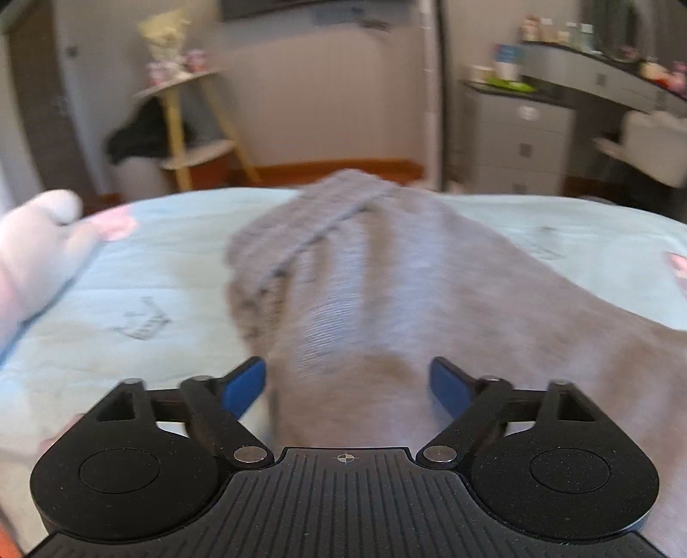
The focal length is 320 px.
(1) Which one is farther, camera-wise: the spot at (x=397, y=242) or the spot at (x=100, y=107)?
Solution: the spot at (x=100, y=107)
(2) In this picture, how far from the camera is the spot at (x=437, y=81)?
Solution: 1.084 meters
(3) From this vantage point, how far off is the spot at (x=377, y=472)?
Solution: 0.057 meters
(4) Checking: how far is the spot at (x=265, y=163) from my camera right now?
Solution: 1.769 meters
